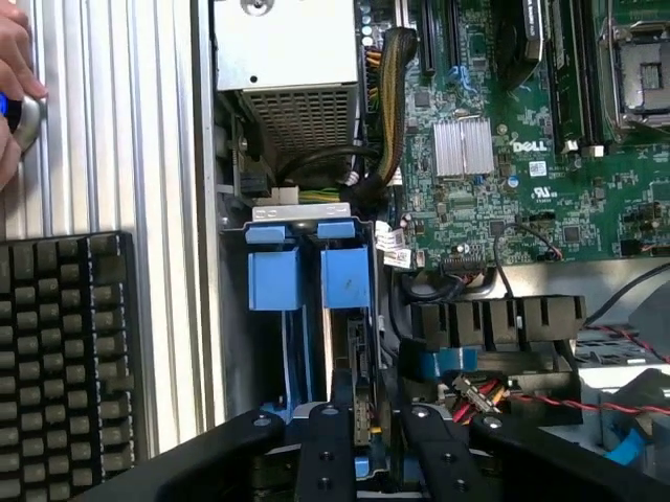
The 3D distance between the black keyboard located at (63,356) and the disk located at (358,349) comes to 26 cm.
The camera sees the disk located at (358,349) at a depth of 19 cm.
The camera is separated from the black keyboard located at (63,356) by 31 cm.
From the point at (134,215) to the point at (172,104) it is 10 cm.
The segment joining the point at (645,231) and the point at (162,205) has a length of 40 cm.
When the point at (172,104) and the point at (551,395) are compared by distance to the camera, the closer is the point at (551,395).
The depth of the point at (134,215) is 35 cm.
